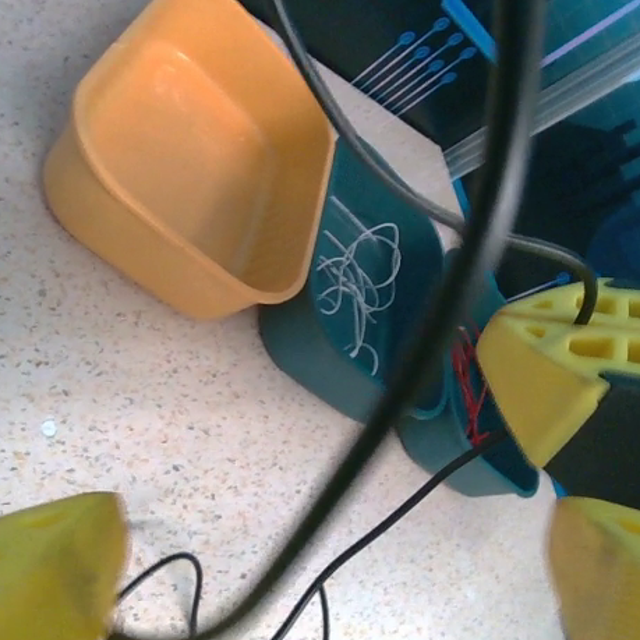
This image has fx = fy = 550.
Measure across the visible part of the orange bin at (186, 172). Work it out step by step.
Actual size: about 16.2 cm
Opposite edges: (93, 66), (311, 253)
Size in the image = sqrt((311 - 93)^2 + (253 - 66)^2) = 287 px
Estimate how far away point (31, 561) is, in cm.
6.8
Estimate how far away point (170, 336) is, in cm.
33.3
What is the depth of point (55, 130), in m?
0.323
